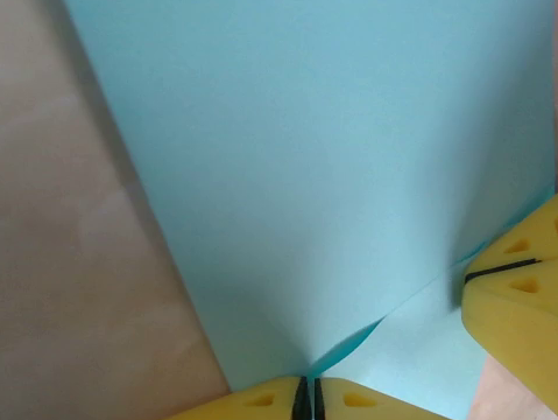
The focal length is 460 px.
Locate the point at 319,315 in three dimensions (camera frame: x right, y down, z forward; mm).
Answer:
(8, 21, 89)

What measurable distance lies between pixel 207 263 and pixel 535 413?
0.146 meters

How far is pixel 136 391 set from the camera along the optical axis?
73 millimetres

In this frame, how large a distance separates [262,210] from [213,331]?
22 mm

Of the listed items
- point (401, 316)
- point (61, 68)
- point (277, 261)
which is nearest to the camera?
point (61, 68)

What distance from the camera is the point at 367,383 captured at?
0.335ft

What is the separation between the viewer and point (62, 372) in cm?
6.6

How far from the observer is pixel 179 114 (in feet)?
0.216

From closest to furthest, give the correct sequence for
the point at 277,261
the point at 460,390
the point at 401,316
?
the point at 277,261, the point at 401,316, the point at 460,390

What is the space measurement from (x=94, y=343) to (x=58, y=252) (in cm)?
1.5

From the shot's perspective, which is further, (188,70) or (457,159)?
(457,159)

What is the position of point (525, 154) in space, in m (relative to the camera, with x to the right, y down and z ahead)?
(0.061, -0.014, 0.110)

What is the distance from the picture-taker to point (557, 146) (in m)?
0.116

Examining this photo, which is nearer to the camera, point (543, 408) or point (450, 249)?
point (450, 249)

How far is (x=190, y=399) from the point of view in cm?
7.9

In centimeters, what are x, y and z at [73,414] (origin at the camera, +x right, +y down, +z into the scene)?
(-3.1, 3.1, 6.9)

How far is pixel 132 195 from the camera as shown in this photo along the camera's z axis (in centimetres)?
6.5

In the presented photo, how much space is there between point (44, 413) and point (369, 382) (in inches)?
2.61

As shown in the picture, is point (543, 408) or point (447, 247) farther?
point (543, 408)

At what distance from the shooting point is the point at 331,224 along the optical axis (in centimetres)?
8.5

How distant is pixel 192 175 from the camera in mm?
69
